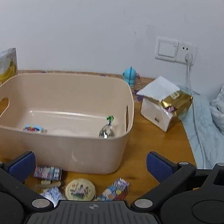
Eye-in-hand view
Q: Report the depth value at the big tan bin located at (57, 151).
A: approximately 27.1 centimetres
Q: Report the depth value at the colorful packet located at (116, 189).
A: approximately 27.7 centimetres
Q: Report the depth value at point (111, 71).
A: approximately 70.2 centimetres
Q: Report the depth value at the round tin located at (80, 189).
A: approximately 27.8 centimetres
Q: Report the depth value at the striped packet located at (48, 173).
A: approximately 29.0 centimetres
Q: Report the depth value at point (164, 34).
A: approximately 60.3 centimetres
